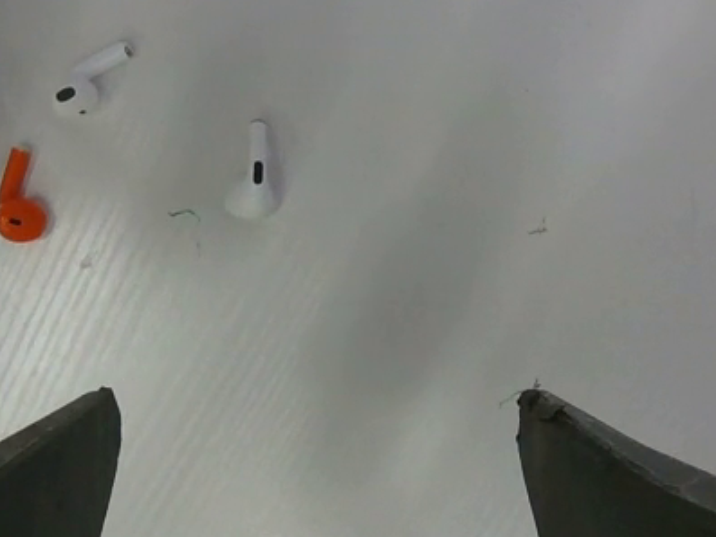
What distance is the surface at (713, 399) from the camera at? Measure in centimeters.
Approx. 25.8 cm
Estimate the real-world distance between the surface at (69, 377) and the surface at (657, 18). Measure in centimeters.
Approx. 24.1 cm
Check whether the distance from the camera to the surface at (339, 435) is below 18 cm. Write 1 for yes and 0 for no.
0
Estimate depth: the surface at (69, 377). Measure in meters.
Approx. 0.248 m
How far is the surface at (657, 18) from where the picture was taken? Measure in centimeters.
Approx. 25.0 cm
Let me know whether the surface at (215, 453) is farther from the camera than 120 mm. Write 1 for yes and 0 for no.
1
